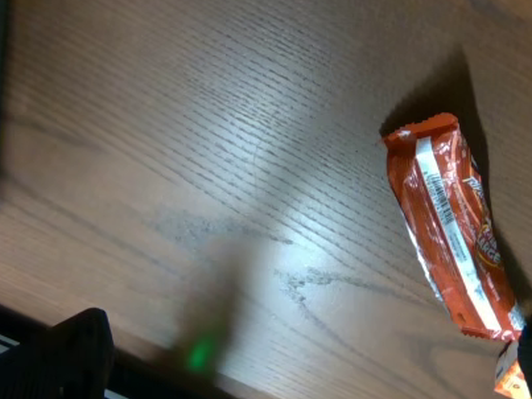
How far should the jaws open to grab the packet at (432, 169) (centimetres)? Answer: 4.7 cm.
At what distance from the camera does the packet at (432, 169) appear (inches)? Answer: 9.2 in.
